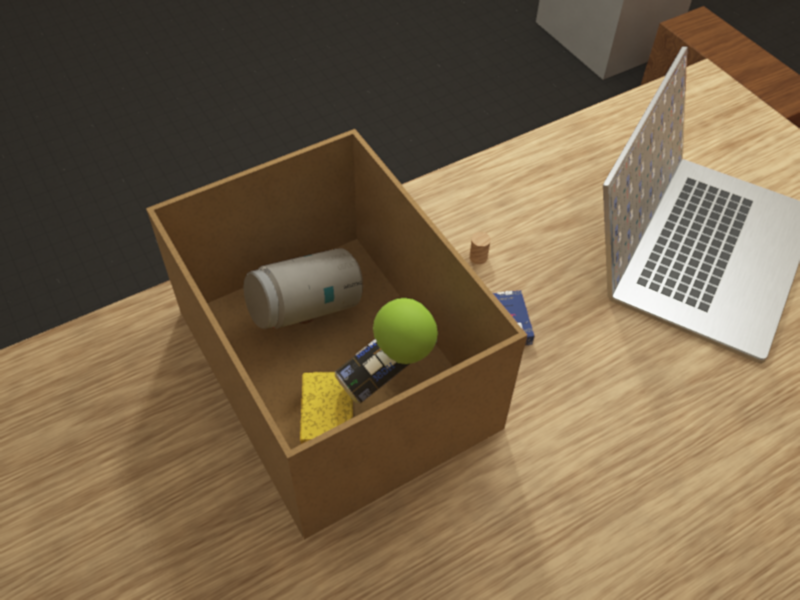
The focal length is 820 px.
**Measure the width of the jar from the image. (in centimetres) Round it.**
roughly 8 centimeters

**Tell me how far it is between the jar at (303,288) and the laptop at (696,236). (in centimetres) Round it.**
roughly 64 centimeters

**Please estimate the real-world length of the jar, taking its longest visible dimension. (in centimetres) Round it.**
roughly 16 centimeters

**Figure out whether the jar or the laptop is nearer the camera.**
the jar

